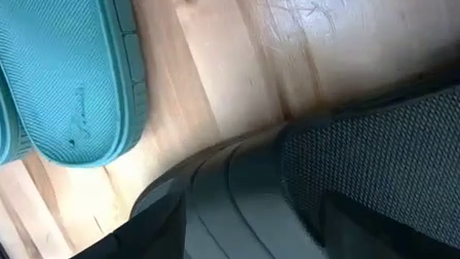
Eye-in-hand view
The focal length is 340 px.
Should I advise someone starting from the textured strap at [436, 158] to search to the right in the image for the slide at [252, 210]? no
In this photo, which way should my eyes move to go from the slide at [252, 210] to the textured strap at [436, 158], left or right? right
